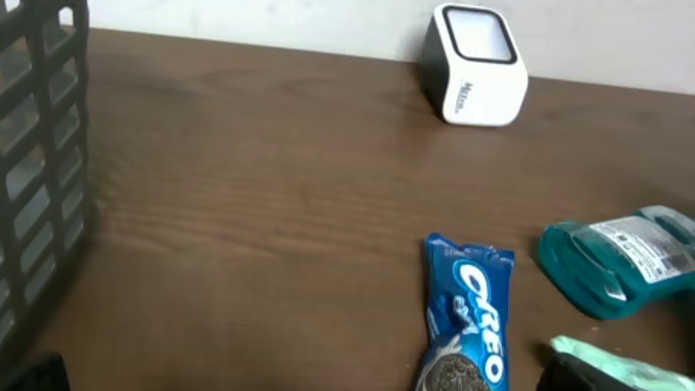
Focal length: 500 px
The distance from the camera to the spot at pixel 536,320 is thirty-five centimetres.
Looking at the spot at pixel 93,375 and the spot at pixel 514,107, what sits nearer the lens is the spot at pixel 93,375.
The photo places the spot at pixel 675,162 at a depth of fifty-seven centimetres.
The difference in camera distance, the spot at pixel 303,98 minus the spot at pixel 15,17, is thirty-seven centimetres.
